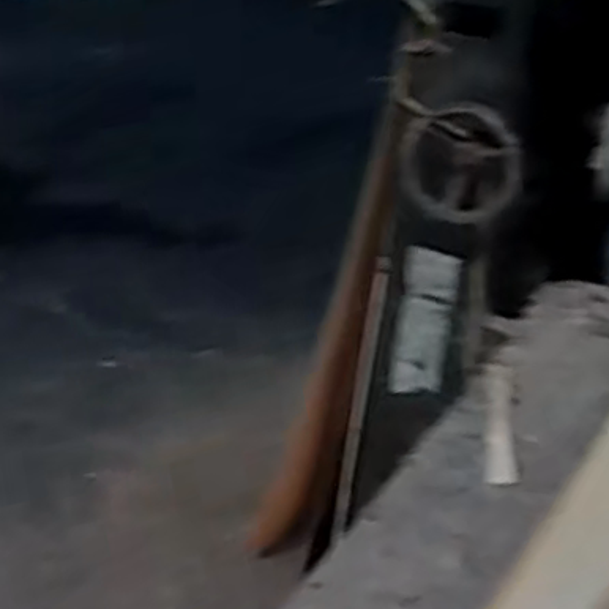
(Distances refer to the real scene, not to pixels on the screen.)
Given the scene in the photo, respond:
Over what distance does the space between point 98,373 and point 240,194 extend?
60.2cm

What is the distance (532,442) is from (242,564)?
1.017 meters

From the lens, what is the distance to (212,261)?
2448 millimetres

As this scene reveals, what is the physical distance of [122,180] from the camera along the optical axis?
102.70 inches

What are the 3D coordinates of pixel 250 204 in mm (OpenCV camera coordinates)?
(-141, -257, 2414)

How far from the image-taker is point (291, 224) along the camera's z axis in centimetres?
234.7

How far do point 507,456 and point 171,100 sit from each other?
6.035ft

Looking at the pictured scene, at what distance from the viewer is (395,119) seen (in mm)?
1356

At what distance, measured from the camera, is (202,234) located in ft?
8.097

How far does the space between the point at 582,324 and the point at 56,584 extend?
110.5 cm

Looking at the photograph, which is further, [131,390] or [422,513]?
[131,390]

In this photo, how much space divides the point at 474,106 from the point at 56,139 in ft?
5.990

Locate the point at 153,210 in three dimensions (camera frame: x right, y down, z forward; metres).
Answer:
(-0.412, -0.255, 2.540)

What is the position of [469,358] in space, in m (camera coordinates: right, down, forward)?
(0.235, 0.078, 1.329)

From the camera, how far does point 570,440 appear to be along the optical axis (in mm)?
1086

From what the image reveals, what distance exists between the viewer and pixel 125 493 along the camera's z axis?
1.976m

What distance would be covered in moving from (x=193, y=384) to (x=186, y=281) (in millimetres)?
274

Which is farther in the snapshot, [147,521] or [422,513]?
[147,521]

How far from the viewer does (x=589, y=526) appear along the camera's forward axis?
0.803 m

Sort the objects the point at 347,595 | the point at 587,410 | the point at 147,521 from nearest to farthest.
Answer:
the point at 347,595 → the point at 587,410 → the point at 147,521

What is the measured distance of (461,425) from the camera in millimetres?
1066

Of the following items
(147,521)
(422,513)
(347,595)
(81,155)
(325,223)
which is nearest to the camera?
(347,595)

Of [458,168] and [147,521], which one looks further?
[147,521]
